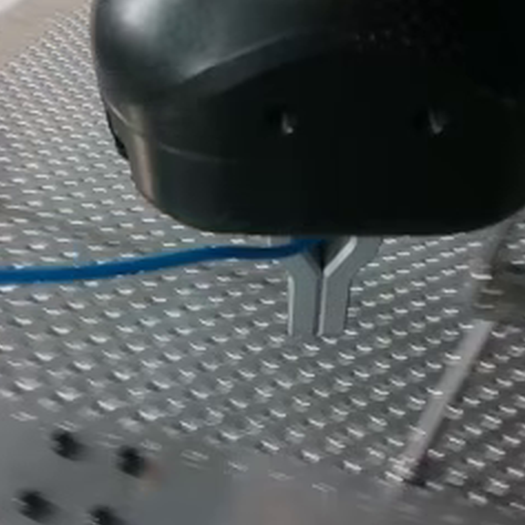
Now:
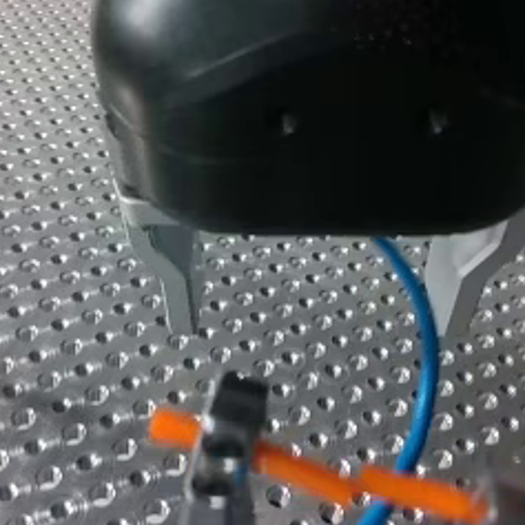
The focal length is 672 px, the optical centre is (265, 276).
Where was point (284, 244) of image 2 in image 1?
hidden
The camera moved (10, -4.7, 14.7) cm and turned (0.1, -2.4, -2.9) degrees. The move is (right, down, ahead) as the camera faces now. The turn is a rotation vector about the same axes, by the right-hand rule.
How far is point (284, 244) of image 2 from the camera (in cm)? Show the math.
Match in image 1: hidden, so can't triangulate
Depth by eye ≈ 36.9 cm
